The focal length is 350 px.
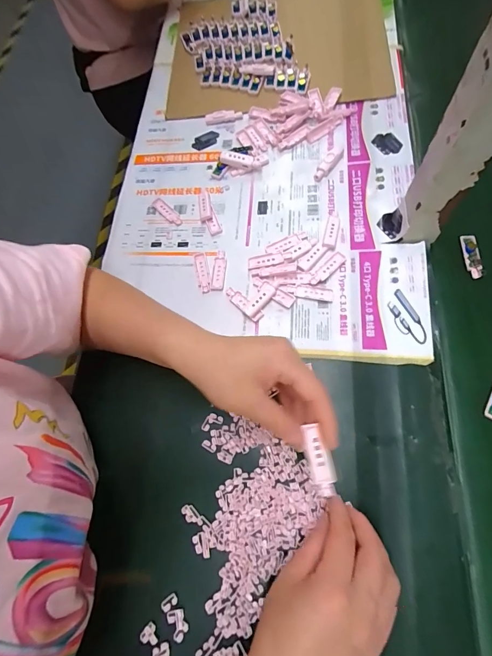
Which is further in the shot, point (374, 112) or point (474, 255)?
point (374, 112)

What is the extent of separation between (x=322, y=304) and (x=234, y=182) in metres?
0.22

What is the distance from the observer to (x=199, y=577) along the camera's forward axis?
1.055 feet

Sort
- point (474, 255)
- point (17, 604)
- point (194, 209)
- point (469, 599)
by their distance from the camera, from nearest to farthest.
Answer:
point (17, 604) → point (469, 599) → point (474, 255) → point (194, 209)

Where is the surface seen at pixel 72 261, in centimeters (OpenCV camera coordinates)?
(-15.9, -6.1, 31.9)

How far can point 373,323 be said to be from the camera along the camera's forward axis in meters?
0.38

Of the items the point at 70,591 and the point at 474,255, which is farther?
the point at 474,255

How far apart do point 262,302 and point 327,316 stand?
0.08 meters

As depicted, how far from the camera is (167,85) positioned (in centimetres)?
57.8

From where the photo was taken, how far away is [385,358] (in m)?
0.37

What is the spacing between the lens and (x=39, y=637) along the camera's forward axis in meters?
0.21

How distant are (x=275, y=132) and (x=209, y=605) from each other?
0.56 meters

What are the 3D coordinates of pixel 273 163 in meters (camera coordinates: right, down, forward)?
(0.038, -0.229, 0.476)

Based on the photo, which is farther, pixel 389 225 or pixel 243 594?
pixel 389 225

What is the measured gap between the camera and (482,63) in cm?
23.5

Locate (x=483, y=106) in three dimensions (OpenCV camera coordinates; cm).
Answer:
(16.9, -15.8, 24.2)

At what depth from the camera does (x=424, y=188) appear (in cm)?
32.6

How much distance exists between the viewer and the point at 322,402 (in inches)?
10.17

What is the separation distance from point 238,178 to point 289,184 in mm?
73

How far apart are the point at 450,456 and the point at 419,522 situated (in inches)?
2.65

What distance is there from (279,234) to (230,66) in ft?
1.11

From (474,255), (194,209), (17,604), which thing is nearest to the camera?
(17,604)

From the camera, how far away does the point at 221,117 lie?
521 millimetres
